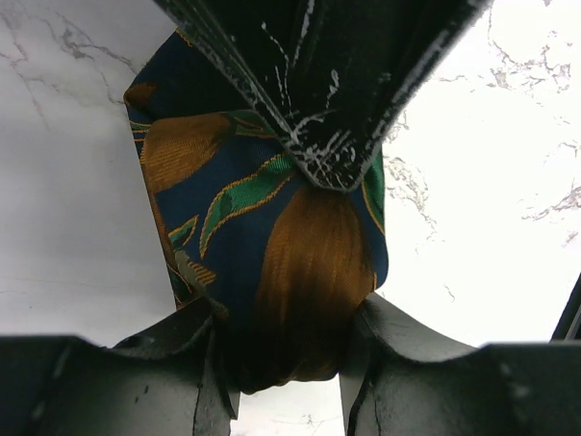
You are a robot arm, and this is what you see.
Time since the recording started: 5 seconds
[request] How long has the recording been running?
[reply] 5 seconds
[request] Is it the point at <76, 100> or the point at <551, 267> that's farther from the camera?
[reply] point at <551, 267>
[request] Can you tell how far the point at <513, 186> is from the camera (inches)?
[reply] 6.9
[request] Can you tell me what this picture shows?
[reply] A black gripper is holding a bunched piece of dark blue, brown and green patterned fabric over a white marbled surface.
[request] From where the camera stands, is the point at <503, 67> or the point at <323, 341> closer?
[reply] point at <323, 341>
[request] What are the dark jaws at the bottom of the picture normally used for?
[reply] They are used for gripping and holding objects.
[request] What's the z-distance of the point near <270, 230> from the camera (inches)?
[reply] 3.6
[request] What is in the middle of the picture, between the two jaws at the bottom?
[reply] A piece of dark patterned fabric
